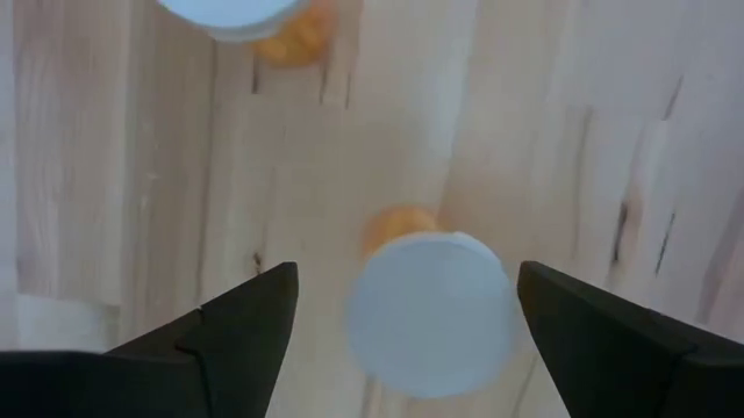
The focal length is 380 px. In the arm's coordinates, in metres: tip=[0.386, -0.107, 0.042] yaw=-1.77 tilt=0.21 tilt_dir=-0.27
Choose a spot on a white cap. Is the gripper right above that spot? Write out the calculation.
White cap: pixel (433, 311)
Going straight down, the gripper lands at: (408, 275)
Gap right in the image ≈ 0.005 m
Gap up in the image ≈ -0.005 m
Image right, in the arm's axes = (cos(yaw), sin(yaw)) = (cos(-1.77), sin(-1.77)) = (-0.198, -0.980)
Image up, in the arm's axes = (-sin(yaw), cos(yaw)) = (0.980, -0.198)
Move = gap right × image right + gap up × image up = 0.005 × (-0.198, -0.980) + (-0.005) × (0.980, -0.198) = (-0.006, -0.004) m
Goal = tip + move = (0.386, -0.107) + (-0.006, -0.004) = (0.380, -0.111) m
Distance to move = √((-0.006)² + (-0.004)²) = 0.007 m
Lined up (within 0.02 m)? 0.007 < 0.02, so yes
